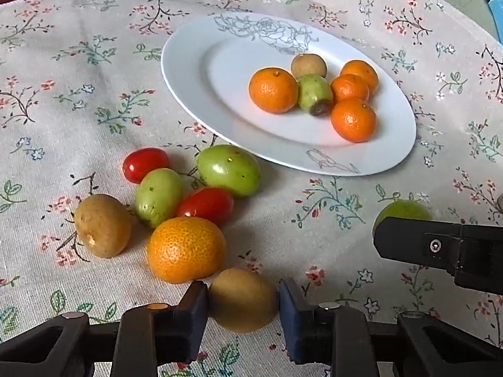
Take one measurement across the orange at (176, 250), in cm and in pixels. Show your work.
Actual size ≈ 3.5 cm
Endpoints: (146, 256), (225, 241)
Apparent size = √((225 - 146)² + (256 - 241)²) = 80 px
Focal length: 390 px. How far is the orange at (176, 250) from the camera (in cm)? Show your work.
Distance from the camera = focal length · actual size / apparent size = 390 · 3.5 / 80 = 17.1 cm
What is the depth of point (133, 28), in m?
0.305
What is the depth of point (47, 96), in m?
0.229
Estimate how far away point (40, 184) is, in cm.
19.1
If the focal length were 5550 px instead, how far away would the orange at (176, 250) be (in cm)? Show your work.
Distance from the camera = focal length · actual size / apparent size = 5550 · 3.5 / 80 = 242.8 cm
